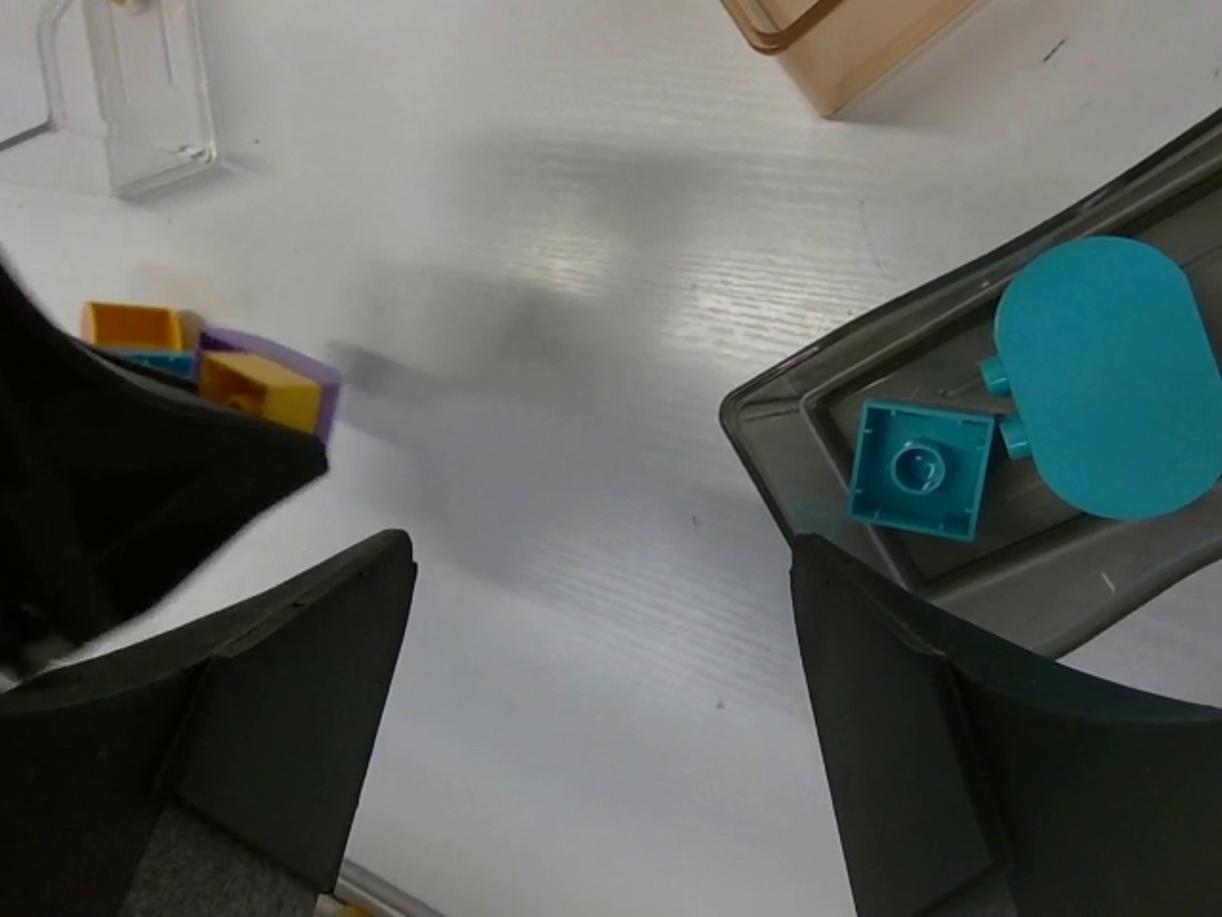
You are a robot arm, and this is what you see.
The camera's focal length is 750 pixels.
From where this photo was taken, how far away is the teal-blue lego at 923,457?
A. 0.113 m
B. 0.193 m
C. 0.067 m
B
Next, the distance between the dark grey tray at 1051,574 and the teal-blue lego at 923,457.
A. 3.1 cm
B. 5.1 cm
B
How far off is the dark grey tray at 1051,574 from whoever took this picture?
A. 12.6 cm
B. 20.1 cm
B
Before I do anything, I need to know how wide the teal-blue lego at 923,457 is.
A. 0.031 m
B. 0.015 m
A
